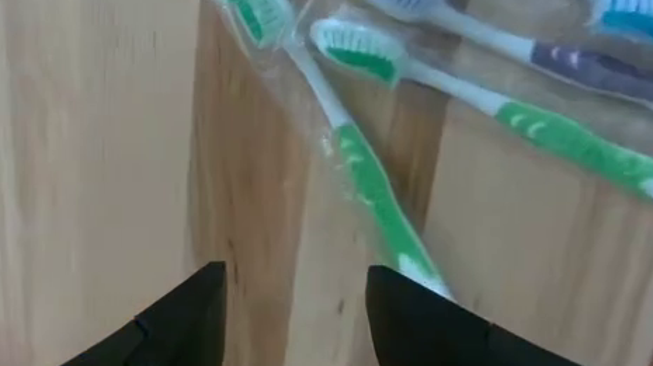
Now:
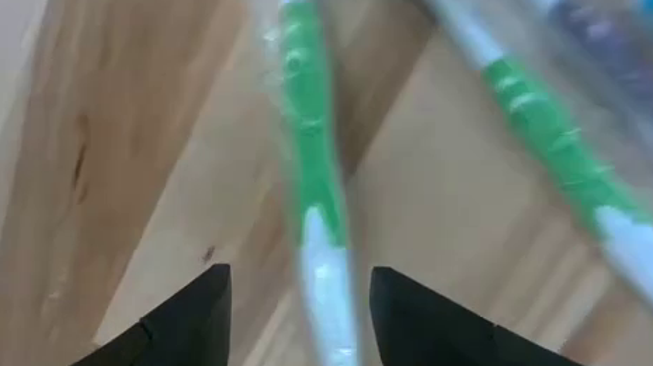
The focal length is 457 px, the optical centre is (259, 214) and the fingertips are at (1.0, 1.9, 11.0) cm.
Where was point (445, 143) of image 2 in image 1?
[489, 176]
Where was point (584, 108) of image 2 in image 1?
[594, 113]
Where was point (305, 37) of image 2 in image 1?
[355, 145]
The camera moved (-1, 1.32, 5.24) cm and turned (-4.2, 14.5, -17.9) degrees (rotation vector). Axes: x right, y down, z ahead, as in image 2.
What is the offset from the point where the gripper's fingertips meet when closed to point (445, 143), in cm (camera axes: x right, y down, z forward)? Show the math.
Same point in image 1: (489, 176)
Lens distortion: small
Without the rotation = (489, 176) rotated by (4.2, -14.5, 17.9) degrees = (365, 197)
Parallax in x = 365 - 445 = -80 px
Pixels from centre = 365 - 259 = 106 px
Depth = (focal length × move right - pixels from centre × move ahead) / parallax = (457 × (-1) - 106 × 5.24) / (-80) = (-457 - 555.44) / (-80) = -1012.44 / (-80) = 12.7 cm
Right of the camera = (x - centre x) × depth / focal length = (445 - 259) × 12.7 / 457 = 5.2 cm
Down from the camera = (y - centre y) × depth / focal length = (143 - 214) × 12.7 / 457 = -2.0 cm
From the fingertips = (right, down, depth) - fingertips = (5.2, -2.0, 12.7) - (1.0, 1.9, 11.0) = (4.2, -3.9, 1.7) cm
Between the fingers? no
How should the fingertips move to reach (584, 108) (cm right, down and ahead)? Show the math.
Same point in image 1: (594, 113)
Lens distortion: small
Without the rotation = (594, 113) rotated by (4.2, -14.5, 17.9) degrees = (462, 173)
Parallax in x = 462 - 584 = -122 px
Pixels from centre = 462 - 259 = 203 px
Depth = (focal length × move right - pixels from centre × move ahead) / parallax = (457 × (-1) - 203 × 5.24) / (-122) = (-457 - 1063.72) / (-122) = -1520.72 / (-122) = 12.5 cm
Right of the camera = (x - centre x) × depth / focal length = (584 - 259) × 12.5 / 457 = 8.9 cm
Down from the camera = (y - centre y) × depth / focal length = (108 - 214) × 12.5 / 457 = -2.9 cm
From the fingertips = (right, down, depth) - fingertips = (8.9, -2.9, 12.5) - (1.0, 1.9, 11.0) = (7.9, -4.8, 1.5) cm
Between the fingers? no
